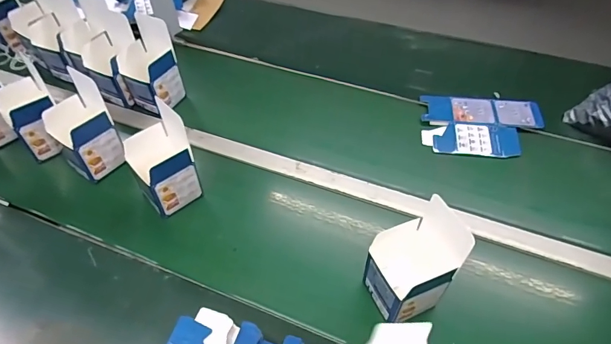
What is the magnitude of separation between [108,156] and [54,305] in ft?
0.848

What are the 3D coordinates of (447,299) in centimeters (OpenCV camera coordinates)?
(21.4, 19.2, 60.3)

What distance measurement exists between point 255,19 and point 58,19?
0.437m

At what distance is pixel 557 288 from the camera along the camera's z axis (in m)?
0.598

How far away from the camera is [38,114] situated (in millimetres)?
687

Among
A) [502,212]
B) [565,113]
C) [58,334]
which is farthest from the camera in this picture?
[565,113]

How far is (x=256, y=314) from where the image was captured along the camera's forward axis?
0.589 m

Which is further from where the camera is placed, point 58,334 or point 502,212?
point 502,212

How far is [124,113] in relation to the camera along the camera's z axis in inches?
30.30

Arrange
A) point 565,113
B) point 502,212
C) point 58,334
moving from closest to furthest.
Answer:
point 58,334 < point 502,212 < point 565,113

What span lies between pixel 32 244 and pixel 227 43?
600 mm

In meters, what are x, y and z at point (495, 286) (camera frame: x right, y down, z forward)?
(0.289, 0.175, 0.607)

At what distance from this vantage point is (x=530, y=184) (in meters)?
0.718

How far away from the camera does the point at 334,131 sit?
871 mm

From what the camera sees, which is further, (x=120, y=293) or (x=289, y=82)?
(x=289, y=82)

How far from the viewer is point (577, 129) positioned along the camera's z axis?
772 mm

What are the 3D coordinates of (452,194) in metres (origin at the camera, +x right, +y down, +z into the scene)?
(0.272, 0.042, 0.739)

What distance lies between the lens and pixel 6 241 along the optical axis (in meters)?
0.663

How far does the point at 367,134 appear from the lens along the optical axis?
2.773 ft

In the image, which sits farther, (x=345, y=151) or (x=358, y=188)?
(x=345, y=151)

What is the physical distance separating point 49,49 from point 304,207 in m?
0.641

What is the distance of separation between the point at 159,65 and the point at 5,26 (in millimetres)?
416

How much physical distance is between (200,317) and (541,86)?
822 millimetres
